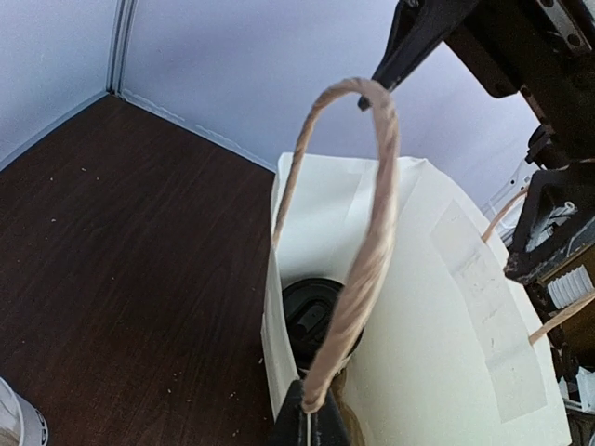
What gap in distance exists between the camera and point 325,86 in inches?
21.16

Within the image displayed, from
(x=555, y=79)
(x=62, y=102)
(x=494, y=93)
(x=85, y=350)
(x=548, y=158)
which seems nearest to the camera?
(x=555, y=79)

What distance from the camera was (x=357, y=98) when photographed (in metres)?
0.54

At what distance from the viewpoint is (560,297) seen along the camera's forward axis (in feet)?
2.17

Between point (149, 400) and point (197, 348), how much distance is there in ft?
0.30

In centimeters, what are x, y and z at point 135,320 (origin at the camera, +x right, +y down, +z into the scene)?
(-21.1, 10.9, 33.8)

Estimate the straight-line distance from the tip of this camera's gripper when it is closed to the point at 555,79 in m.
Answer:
0.16

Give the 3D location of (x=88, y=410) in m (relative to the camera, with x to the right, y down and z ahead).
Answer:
(-0.238, 0.195, 0.248)

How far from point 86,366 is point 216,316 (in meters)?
0.18

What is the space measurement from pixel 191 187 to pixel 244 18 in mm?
325

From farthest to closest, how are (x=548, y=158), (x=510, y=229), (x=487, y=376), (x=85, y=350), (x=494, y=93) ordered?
(x=510, y=229)
(x=548, y=158)
(x=85, y=350)
(x=487, y=376)
(x=494, y=93)

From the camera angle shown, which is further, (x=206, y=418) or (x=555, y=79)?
(x=206, y=418)

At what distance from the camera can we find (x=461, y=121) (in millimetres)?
528

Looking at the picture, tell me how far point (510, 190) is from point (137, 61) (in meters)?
0.75

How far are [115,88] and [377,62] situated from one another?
1.906ft

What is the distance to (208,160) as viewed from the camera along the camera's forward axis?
1.856ft

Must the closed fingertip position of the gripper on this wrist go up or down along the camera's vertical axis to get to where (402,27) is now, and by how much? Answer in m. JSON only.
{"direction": "up", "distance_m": 0.140}

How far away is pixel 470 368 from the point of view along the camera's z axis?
20.3cm

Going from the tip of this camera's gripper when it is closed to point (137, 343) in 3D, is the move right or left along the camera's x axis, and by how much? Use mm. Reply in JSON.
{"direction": "left", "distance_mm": 204}

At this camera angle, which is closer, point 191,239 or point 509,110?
point 191,239

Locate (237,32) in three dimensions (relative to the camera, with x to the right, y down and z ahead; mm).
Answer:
(-127, -371, 490)

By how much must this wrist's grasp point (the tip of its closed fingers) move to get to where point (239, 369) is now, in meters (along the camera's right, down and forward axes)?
(-0.085, 0.119, 0.269)

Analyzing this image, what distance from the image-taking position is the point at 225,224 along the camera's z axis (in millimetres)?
493

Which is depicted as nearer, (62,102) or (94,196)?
(94,196)

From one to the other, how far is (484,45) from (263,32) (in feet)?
1.62

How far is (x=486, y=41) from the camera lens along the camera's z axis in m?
0.11

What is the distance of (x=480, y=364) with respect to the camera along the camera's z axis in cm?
19.7
